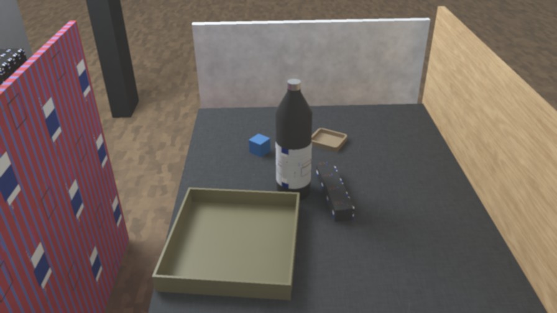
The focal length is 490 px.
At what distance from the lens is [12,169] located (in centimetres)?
112.1

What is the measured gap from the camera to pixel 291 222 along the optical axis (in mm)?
1167

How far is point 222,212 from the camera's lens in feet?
3.942

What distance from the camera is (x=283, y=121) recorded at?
112.0cm

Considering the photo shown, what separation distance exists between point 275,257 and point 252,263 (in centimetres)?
5.4

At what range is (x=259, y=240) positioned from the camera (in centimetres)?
111.6

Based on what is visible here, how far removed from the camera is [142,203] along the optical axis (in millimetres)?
2202

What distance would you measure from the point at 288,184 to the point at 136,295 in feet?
2.879

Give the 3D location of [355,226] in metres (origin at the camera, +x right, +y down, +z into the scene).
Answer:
(0.183, 0.167, 1.154)

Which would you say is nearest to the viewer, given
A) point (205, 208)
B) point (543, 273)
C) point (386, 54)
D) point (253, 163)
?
point (543, 273)

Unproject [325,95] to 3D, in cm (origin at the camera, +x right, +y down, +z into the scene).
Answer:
(17.3, -22.5, 179.3)

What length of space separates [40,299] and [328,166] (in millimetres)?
815

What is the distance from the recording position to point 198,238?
1.124m

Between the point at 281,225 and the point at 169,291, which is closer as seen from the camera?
the point at 169,291

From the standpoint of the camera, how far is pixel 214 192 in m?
1.215

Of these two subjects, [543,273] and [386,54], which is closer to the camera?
[543,273]

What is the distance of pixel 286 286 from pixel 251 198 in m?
0.313

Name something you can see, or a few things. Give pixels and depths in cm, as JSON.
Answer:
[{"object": "bottle", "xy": [293, 141], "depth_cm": 114.1}, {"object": "cube", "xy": [259, 145], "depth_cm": 139.0}, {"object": "tray", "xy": [231, 244], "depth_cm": 110.4}]
